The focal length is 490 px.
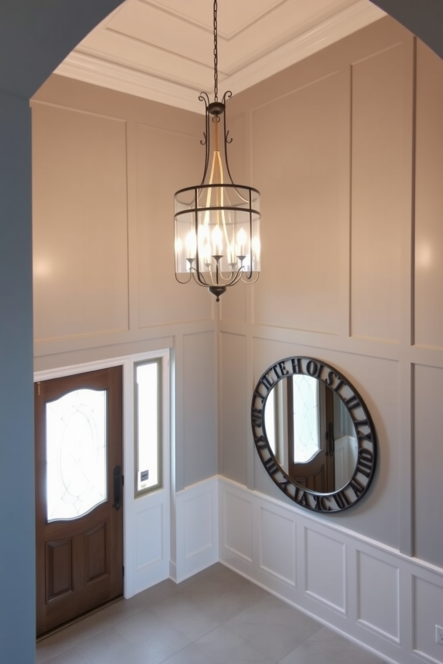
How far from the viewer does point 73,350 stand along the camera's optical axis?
338 centimetres

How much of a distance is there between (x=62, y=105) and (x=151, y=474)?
282 cm

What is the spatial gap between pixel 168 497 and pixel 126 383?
107cm

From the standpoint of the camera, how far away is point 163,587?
4.01 m

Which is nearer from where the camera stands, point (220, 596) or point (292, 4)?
point (292, 4)

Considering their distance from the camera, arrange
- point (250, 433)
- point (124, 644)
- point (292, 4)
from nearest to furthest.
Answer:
point (292, 4)
point (124, 644)
point (250, 433)

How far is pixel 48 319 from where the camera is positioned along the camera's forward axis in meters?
3.24

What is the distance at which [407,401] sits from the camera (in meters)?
2.91

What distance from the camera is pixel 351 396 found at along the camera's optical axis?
3.20 m

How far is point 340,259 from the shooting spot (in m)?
3.21

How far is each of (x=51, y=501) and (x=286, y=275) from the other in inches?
91.6

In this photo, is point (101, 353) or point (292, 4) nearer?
point (292, 4)

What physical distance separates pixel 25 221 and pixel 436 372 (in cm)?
252

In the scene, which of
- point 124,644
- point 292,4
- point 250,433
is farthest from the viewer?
point 250,433

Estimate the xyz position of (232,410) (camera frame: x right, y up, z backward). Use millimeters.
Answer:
(92, -660, -4164)

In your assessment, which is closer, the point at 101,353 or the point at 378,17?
the point at 378,17

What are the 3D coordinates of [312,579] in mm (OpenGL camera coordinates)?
(654, -1781, -3555)

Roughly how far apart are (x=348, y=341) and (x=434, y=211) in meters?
0.94

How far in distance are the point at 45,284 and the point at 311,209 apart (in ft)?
6.06

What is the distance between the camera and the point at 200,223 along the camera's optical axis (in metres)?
2.27

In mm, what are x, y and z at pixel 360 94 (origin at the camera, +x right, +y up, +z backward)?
(853, 1462, -3039)

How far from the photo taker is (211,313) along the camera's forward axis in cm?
424

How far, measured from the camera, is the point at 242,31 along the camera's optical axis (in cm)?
308
